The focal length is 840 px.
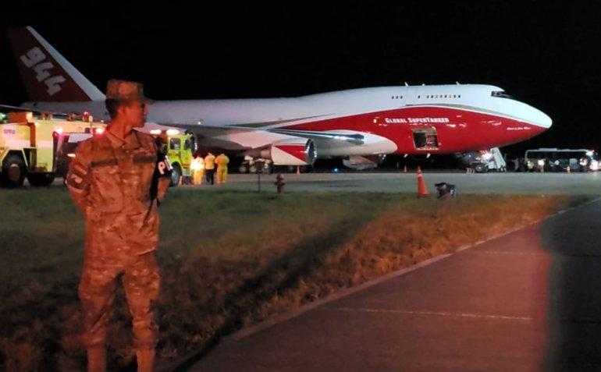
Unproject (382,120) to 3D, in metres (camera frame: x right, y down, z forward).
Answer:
(3.65, -2.90, 37.28)

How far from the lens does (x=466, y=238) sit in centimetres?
1234

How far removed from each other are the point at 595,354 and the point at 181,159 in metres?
22.3

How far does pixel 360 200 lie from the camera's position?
18.8m

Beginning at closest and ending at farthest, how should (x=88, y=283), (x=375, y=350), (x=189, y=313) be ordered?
(x=88, y=283) → (x=375, y=350) → (x=189, y=313)

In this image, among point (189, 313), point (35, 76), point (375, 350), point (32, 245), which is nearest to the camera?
point (375, 350)

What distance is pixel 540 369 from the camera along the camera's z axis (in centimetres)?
527

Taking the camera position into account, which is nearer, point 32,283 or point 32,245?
point 32,283

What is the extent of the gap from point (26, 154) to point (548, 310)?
716 inches

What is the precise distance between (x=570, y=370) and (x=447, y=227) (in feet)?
27.3

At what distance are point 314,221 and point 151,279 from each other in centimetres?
997

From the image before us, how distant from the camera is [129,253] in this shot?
4.73 metres

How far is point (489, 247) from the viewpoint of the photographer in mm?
11070

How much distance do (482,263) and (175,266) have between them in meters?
3.61

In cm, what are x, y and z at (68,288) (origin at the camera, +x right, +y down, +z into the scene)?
(-237, 105, 859)

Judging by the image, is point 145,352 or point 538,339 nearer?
point 145,352

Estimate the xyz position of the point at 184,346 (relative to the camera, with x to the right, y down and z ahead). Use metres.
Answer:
(-0.84, 1.16, 6.07)

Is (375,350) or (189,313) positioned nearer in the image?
(375,350)

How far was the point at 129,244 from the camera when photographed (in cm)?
473

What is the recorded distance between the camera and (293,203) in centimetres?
1805

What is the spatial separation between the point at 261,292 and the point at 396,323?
85.9 inches

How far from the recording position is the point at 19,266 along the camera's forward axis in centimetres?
1007

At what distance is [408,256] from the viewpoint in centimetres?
1056
